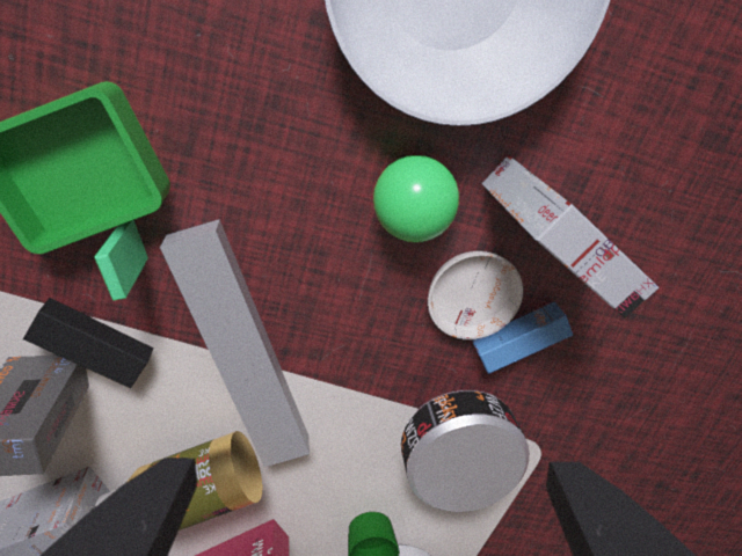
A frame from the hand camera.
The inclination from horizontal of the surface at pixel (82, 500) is 90°.
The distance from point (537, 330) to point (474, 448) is 9 centimetres.
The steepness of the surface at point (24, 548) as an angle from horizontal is 0°.
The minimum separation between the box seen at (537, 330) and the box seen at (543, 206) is 4 centimetres.
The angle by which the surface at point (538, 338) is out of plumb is 90°.
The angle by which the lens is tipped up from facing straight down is 26°.
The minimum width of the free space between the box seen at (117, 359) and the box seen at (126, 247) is 5 centimetres.
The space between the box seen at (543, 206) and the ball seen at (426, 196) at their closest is 2 centimetres.
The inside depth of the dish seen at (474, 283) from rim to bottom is 1 centimetre.
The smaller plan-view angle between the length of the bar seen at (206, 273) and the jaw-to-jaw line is 74°.
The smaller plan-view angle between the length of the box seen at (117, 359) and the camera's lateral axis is 36°.
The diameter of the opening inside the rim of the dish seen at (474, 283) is 6 centimetres.
